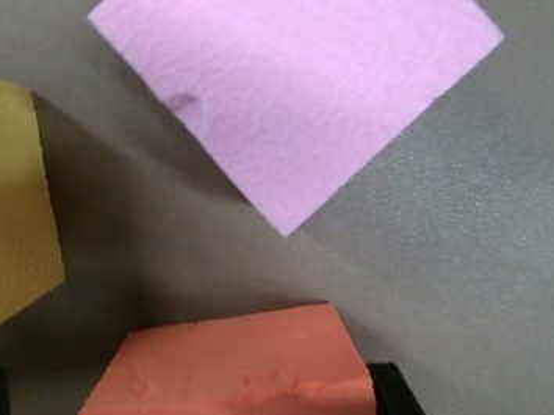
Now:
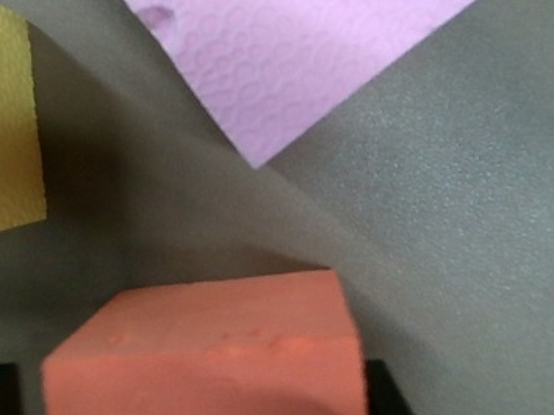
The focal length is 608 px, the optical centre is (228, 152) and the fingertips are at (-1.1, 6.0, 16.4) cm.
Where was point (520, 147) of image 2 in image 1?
[504, 177]
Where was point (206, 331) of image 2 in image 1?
[226, 376]
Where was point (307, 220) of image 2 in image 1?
[314, 260]
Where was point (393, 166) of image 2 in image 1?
[391, 204]
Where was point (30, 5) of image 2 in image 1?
[32, 75]
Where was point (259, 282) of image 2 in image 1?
[263, 320]
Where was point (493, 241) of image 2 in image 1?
[487, 266]
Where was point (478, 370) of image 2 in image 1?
[483, 385]
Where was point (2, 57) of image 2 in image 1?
[15, 132]
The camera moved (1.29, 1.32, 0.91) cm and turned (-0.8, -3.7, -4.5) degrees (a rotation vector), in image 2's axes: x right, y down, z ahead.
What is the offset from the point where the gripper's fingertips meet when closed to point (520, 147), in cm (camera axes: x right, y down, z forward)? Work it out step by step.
Same point in image 1: (504, 177)
Lens distortion: small
Corrected for the turn = (504, 177) rotated by (0.8, 3.7, 4.5) degrees = (550, 193)
Disparity in y = 193 - 147 = 46 px
Pixels from centre = 193 - 152 = 41 px
Depth = (focal length × move down - pixels from centre × move ahead) / disparity = (608 × 1.32 - 41 × 0.91) / 46 = (802.56 - 37.31) / 46 = 765.25 / 46 = 16.6 cm
Right of the camera = (x - centre x) × depth / focal length = (520 - 228) × 16.6 / 608 = 8.0 cm
Down from the camera = (y - centre y) × depth / focal length = (147 - 152) × 16.6 / 608 = -0.1 cm
From the fingertips = (right, down, depth) - fingertips = (8.0, -0.1, 16.6) - (-1.1, 6.0, 16.4) = (9.1, -6.1, 0.2) cm
Is that point where the fingertips would close? no
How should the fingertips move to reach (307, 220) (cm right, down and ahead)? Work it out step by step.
Same point in image 1: (314, 260)
Lens distortion: small
Corrected for the turn = (314, 260) rotated by (0.8, 3.7, 4.5) degrees = (346, 260)
Disparity in y = 260 - 220 = 40 px
Pixels from centre = 260 - 152 = 108 px
Depth = (focal length × move down - pixels from centre × move ahead) / disparity = (608 × 1.32 - 108 × 0.91) / 40 = (802.56 - 98.28) / 40 = 704.28 / 40 = 17.6 cm
Right of the camera = (x - centre x) × depth / focal length = (307 - 228) × 17.6 / 608 = 2.3 cm
Down from the camera = (y - centre y) × depth / focal length = (220 - 152) × 17.6 / 608 = 2.0 cm
From the fingertips = (right, down, depth) - fingertips = (2.3, 2.0, 17.6) - (-1.1, 6.0, 16.4) = (3.4, -4.0, 1.2) cm
Is that point where the fingertips would close? no
